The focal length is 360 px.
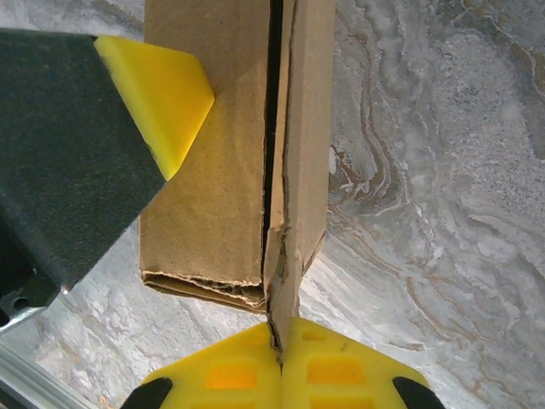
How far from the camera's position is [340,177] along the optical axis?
10.44 inches

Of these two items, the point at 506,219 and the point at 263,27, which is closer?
the point at 263,27

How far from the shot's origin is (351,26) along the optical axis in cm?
26.0

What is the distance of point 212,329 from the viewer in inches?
11.60

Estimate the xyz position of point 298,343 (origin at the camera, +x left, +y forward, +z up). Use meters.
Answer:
(-0.006, 0.077, -0.030)

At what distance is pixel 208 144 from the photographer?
111 mm

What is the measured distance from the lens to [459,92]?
24.3 cm

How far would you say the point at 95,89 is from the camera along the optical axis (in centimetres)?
7.7

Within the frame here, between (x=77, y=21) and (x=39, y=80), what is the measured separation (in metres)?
0.313

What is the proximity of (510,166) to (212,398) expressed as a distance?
0.252 meters

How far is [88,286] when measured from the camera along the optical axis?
0.324 metres

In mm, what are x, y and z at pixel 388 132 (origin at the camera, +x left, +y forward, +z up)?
(-84, 255, 52)

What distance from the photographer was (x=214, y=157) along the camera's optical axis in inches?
4.36

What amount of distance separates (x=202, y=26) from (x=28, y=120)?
0.201ft

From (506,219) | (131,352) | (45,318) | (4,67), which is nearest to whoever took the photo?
(4,67)

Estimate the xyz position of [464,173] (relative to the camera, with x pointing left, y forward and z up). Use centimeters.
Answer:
(-13.3, 24.3, 2.1)

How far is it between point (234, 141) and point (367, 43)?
19.5 cm

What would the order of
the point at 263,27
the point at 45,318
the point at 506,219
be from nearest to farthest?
1. the point at 263,27
2. the point at 506,219
3. the point at 45,318

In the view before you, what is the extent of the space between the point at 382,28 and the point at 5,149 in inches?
10.02

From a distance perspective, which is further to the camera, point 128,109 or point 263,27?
point 263,27

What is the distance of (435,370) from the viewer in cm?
25.1

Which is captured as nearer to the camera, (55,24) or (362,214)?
(362,214)

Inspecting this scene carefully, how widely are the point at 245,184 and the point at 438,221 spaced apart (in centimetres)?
18.9
